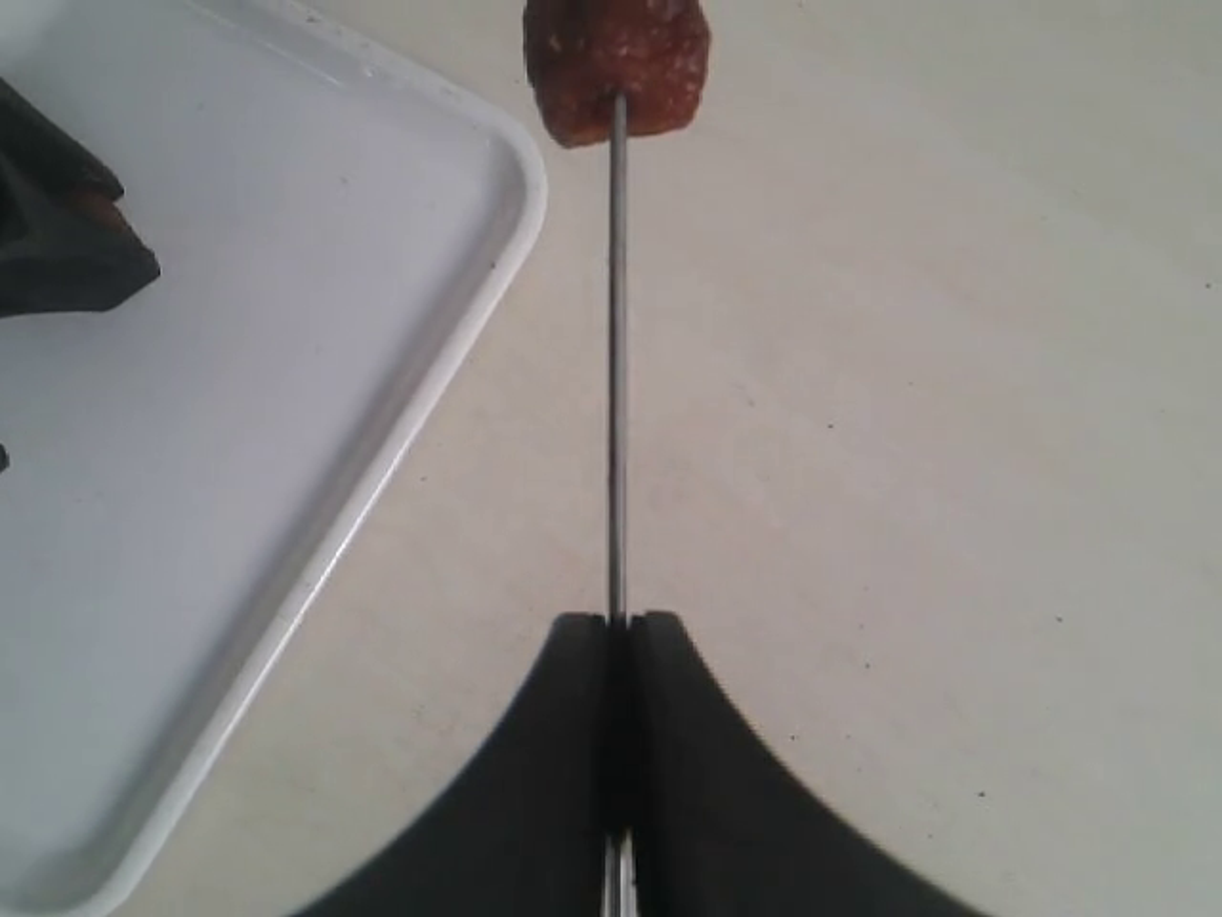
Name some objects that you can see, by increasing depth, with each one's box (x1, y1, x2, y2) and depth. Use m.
reddish-brown meat piece: [525, 0, 710, 147]; 0.115 m
white plastic tray: [0, 0, 546, 915]; 0.278 m

